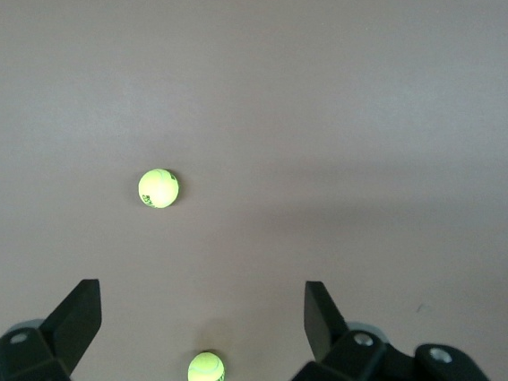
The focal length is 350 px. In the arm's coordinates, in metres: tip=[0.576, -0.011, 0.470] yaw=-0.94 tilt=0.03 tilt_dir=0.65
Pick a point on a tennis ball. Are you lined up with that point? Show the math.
Tennis ball: pixel (159, 187)
Where the gripper would land: (219, 189)
Gap right in the image ≈ -0.099 m
Gap up in the image ≈ 0.012 m
Image right, in the arm's axes = (cos(yaw), sin(yaw)) = (cos(-0.94), sin(-0.94)) = (0.590, -0.808)
Image up, in the arm's axes = (-sin(yaw), cos(yaw)) = (0.808, 0.590)
Move = gap right · image right + gap up · image up = -0.099 · (0.590, -0.808) + 0.012 · (0.808, 0.590) = (-0.049, 0.087) m
Goal = tip + move = (0.576, -0.011) + (-0.049, 0.087) = (0.527, 0.076) m
Distance to move = √((-0.049)² + 0.087²) = 0.100 m
Lined up (within 0.02 m)? 0.100 ≥ 0.02, so no
